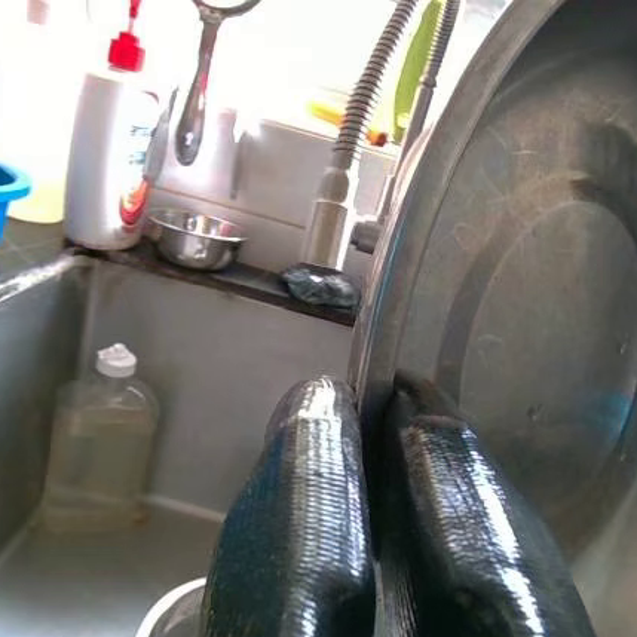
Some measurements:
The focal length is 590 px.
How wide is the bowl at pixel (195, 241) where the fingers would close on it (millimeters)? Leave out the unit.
76
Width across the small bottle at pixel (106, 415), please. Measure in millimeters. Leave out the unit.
77
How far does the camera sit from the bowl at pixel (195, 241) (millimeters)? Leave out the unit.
487
